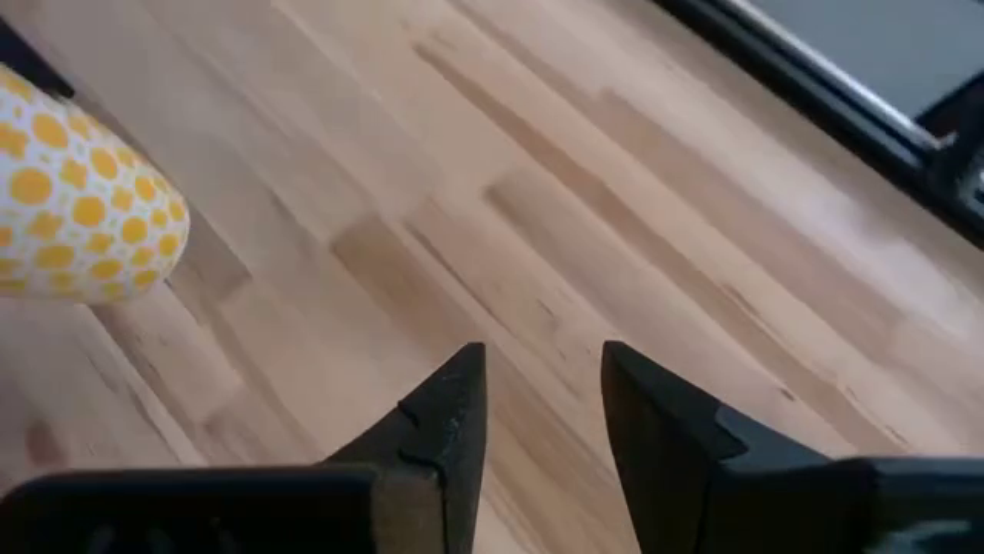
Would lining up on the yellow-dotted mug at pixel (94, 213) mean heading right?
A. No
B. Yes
A. No
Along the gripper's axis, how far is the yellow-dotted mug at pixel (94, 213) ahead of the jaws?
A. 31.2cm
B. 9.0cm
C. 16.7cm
B. 9.0cm
